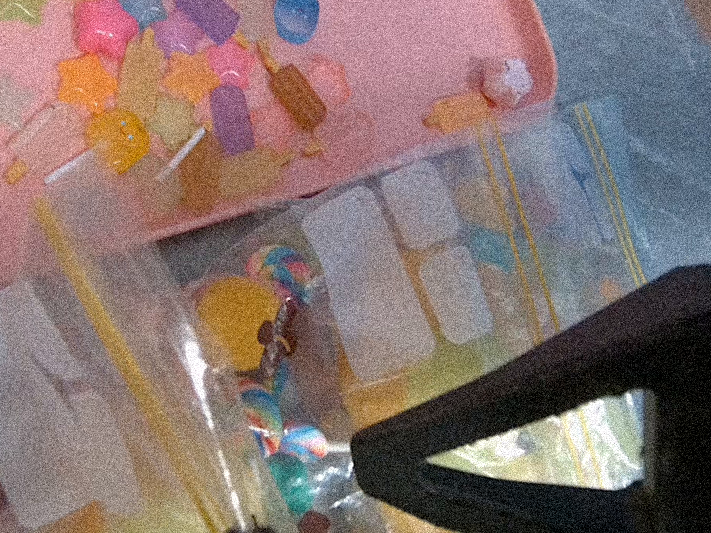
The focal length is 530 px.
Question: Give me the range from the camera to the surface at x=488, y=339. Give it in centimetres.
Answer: approximately 18.8 cm

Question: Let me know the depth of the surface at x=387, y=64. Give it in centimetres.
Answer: approximately 25.4 cm

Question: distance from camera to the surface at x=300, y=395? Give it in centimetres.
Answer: approximately 17.4 cm

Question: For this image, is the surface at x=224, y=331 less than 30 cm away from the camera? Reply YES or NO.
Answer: YES

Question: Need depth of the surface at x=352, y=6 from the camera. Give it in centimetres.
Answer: approximately 25.0 cm

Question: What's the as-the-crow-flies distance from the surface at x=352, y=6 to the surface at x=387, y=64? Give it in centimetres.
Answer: approximately 3.0 cm

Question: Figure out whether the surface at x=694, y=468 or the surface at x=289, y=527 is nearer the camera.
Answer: the surface at x=694, y=468

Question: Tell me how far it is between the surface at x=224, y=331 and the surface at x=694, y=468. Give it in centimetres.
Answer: approximately 11.8 cm

